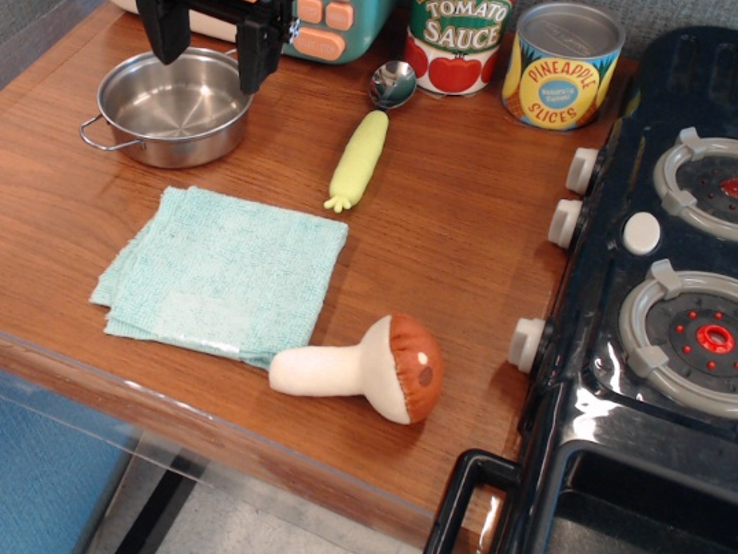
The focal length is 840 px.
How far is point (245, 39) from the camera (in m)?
0.429
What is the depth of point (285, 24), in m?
0.425
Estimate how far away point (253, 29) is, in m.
0.421
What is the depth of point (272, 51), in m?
0.459
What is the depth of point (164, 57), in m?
0.476
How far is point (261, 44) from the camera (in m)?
0.427
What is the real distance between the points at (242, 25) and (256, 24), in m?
0.008
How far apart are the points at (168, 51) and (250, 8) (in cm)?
6.7
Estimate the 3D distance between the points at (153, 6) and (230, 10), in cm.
4.5
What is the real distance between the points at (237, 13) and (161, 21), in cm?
5.0
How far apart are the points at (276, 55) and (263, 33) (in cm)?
3.9
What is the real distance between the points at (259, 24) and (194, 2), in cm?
4.6
